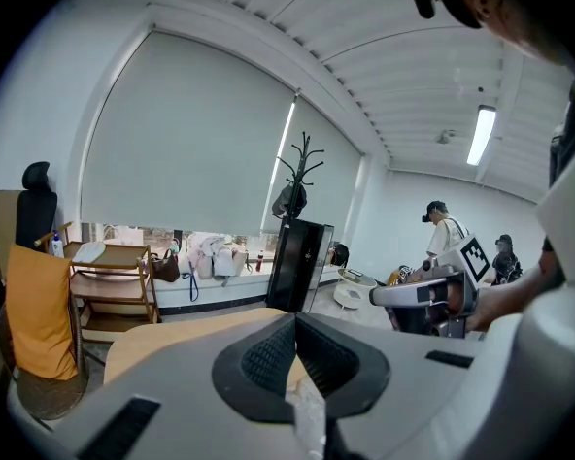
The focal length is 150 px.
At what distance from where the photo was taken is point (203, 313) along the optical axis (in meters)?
1.162

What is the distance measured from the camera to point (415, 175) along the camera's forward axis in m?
2.484

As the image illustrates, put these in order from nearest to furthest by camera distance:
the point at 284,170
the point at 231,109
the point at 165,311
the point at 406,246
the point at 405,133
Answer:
1. the point at 165,311
2. the point at 231,109
3. the point at 284,170
4. the point at 405,133
5. the point at 406,246

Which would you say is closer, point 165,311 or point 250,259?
point 165,311

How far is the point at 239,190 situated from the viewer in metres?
1.387

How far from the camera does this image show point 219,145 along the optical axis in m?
1.162

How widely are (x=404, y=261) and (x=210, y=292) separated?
3353mm

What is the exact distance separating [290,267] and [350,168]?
81.31 inches

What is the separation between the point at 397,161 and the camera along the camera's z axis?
2716 mm

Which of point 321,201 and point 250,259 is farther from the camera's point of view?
point 321,201

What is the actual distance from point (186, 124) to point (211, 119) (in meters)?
0.213

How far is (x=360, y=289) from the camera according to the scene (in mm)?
1994

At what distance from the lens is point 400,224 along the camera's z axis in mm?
2623

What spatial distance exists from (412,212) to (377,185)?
926 millimetres

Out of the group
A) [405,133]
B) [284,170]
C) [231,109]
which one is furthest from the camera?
[405,133]

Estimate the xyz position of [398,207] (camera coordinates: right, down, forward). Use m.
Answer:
(2.380, -0.524, 2.688)

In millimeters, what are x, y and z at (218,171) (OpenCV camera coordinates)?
(-625, -535, 1222)

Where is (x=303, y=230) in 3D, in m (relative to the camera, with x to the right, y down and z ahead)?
(0.139, 0.004, 1.269)

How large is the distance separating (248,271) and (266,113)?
168.5 centimetres

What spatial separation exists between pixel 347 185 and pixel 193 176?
7.424 ft

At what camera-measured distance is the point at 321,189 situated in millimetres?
2026

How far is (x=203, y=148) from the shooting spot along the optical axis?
3.593ft

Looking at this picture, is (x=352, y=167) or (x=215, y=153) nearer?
(x=215, y=153)
